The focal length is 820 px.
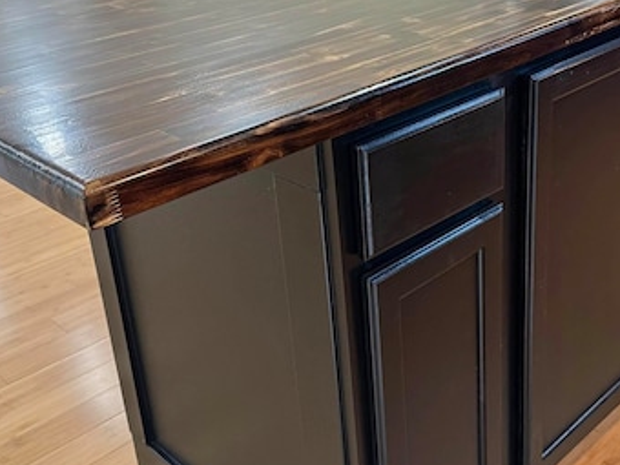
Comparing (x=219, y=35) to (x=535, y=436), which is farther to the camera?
(x=535, y=436)

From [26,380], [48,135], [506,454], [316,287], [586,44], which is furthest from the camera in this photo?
[26,380]

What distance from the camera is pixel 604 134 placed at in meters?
1.22

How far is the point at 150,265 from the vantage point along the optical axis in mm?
1277

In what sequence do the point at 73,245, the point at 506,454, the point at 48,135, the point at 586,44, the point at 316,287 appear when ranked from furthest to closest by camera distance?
1. the point at 73,245
2. the point at 506,454
3. the point at 586,44
4. the point at 316,287
5. the point at 48,135

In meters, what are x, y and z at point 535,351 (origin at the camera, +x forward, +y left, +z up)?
(1.26, -0.35, -0.18)

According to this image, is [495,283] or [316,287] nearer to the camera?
[316,287]

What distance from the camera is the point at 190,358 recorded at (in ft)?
4.23

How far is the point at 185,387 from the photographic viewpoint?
4.41ft

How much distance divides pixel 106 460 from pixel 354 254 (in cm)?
104

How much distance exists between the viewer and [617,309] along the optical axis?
4.71 feet

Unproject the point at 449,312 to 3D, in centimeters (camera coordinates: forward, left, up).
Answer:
(107, -18, -11)

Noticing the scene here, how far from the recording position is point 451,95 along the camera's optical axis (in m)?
0.96

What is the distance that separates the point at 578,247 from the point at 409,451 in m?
0.43

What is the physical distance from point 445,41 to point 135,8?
0.56 m

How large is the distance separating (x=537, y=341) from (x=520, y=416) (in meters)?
0.13

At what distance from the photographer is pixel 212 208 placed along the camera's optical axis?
3.52 ft

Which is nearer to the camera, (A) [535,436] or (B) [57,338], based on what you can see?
(A) [535,436]

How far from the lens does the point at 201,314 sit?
1209mm

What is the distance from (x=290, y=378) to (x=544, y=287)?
421 mm

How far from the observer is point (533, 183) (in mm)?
1124

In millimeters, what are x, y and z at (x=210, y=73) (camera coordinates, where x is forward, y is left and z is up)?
(924, 111, 179)

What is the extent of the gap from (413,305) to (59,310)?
1.50 metres
